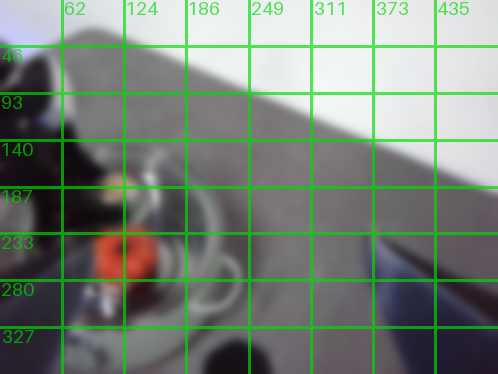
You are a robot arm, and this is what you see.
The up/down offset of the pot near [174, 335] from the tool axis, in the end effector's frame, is 253 mm down.
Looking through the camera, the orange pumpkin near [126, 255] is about 447 mm away.
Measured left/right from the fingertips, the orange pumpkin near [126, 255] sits 120 mm to the left.
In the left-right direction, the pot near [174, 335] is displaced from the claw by 62 mm to the left.
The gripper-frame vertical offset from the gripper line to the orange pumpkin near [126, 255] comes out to 184 mm down.
